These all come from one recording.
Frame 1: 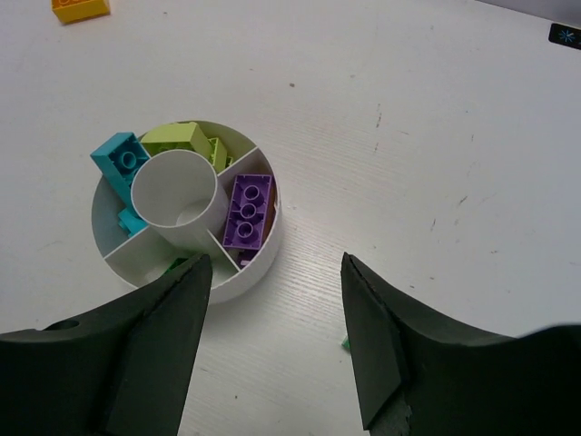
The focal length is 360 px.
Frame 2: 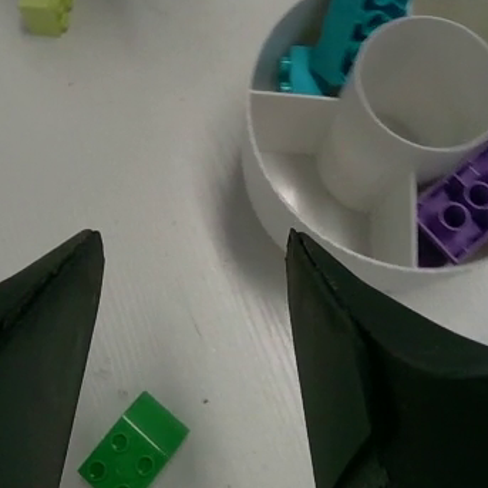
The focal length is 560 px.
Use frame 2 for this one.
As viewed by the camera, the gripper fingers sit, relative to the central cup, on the left.
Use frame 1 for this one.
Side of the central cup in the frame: left.
